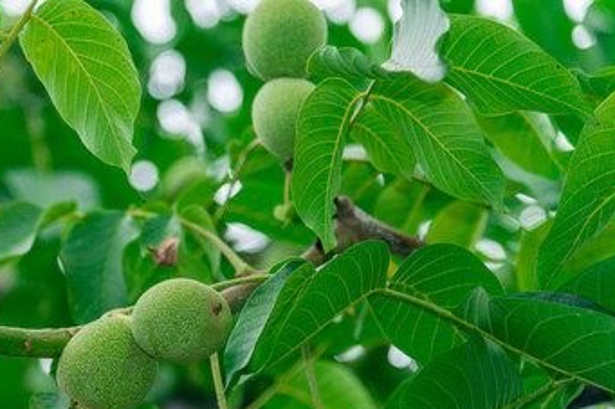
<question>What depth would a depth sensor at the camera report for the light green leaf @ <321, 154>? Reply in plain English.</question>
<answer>It's about 24.3 in away.</answer>
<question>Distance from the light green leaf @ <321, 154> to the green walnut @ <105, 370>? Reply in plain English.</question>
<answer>My estimate is 5.0 in.</answer>
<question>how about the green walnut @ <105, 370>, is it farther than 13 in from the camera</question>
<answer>Yes</answer>
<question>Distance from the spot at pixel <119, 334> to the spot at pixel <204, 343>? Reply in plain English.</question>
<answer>It comes to 1.4 in.</answer>
